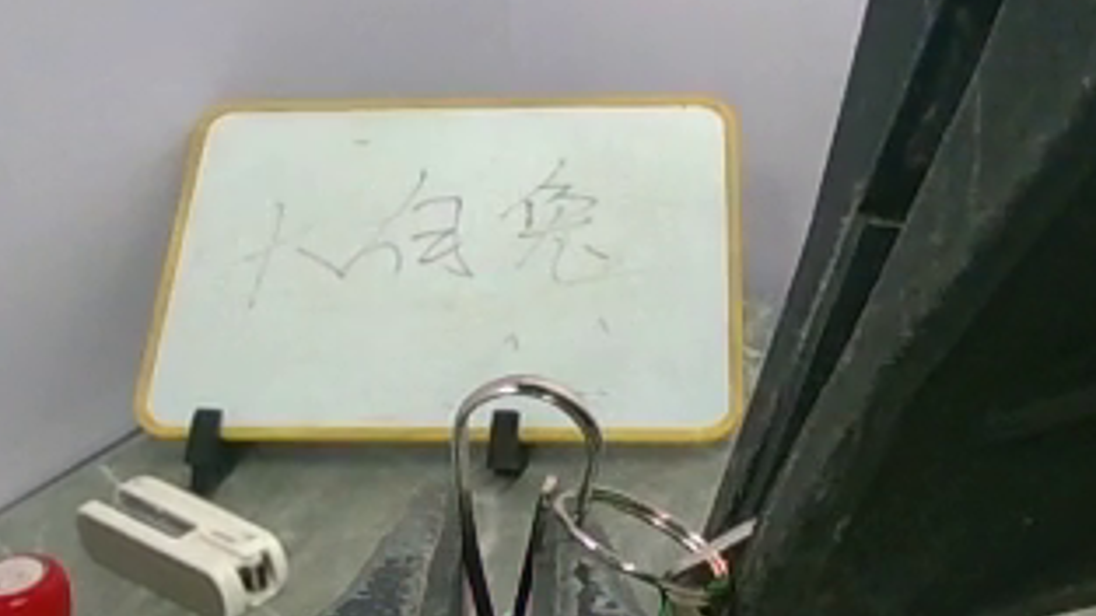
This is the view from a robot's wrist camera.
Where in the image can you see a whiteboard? [453, 264]
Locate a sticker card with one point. I don't see a sticker card.
